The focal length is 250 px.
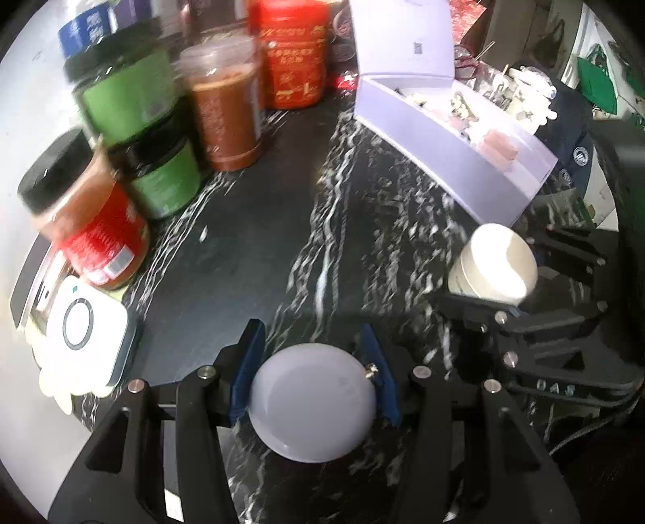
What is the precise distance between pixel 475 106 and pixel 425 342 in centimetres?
39.8

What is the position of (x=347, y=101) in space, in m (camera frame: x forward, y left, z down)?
(0.307, -0.047, -0.228)

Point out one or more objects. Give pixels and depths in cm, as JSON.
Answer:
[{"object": "pale lilac disc", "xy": [311, 399], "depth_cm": 7.8}]

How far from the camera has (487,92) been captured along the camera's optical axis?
0.289 m

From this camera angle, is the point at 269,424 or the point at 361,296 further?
the point at 361,296

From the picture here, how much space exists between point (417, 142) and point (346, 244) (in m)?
0.144

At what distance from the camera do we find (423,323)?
0.497 feet

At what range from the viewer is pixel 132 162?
128 mm

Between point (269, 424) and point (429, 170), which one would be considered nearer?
point (269, 424)

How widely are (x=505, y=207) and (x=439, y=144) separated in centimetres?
8.7

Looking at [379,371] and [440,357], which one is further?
[440,357]

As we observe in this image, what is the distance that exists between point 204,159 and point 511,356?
0.893 feet

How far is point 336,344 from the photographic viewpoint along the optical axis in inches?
5.66

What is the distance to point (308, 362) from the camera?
0.280 ft

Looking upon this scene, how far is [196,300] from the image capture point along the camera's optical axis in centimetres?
15.3

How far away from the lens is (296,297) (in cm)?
15.8

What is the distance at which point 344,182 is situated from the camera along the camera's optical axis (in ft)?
0.701

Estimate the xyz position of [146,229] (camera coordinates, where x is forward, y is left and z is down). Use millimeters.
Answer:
(159, 130, -22)
